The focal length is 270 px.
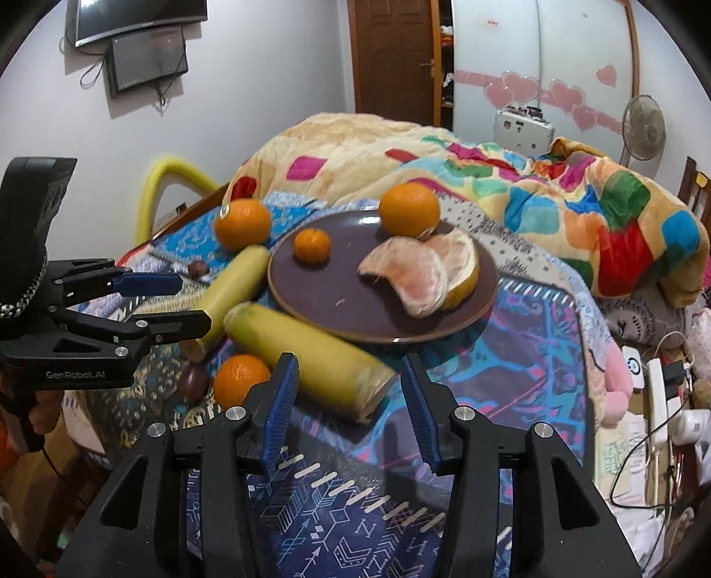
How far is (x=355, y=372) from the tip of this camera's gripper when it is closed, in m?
0.005

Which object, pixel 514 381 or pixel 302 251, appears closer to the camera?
pixel 514 381

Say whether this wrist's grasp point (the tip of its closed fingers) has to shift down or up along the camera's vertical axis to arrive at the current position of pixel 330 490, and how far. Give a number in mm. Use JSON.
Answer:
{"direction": "down", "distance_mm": 63}

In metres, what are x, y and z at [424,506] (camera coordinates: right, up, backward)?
(0.039, -0.106, -0.104)

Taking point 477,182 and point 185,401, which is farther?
point 477,182

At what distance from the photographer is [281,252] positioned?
24.6 cm

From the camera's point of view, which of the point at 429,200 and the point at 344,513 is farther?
the point at 429,200

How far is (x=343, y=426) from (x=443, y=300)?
3.81 inches

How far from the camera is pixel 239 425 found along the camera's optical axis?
0.068m

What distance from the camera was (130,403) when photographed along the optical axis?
14.5 cm

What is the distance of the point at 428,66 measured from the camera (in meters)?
1.741

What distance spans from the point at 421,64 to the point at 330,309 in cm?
269.1

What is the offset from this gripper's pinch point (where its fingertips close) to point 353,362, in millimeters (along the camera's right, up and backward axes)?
(2, 2, -7)

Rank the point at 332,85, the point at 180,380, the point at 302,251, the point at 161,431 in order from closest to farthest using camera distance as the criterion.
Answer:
the point at 161,431 < the point at 180,380 < the point at 302,251 < the point at 332,85

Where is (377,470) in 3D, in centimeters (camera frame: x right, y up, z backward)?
(1.6, -9.2, -12.2)

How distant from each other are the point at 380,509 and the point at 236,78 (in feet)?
6.140

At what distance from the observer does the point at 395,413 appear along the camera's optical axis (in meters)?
0.148

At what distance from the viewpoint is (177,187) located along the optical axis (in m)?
1.123

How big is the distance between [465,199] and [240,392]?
1.469 ft

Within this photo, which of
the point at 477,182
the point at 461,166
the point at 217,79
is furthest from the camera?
the point at 217,79

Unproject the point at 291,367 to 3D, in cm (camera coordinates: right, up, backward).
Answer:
(-2.2, -2.9, -10.5)

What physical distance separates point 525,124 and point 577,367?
163.6 centimetres

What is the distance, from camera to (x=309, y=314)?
0.612ft

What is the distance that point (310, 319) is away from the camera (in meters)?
0.177

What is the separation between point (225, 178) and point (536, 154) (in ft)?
5.993

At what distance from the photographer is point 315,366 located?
139mm

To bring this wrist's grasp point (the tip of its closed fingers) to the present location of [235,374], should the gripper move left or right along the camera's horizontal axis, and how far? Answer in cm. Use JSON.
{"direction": "left", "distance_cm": 6.0}
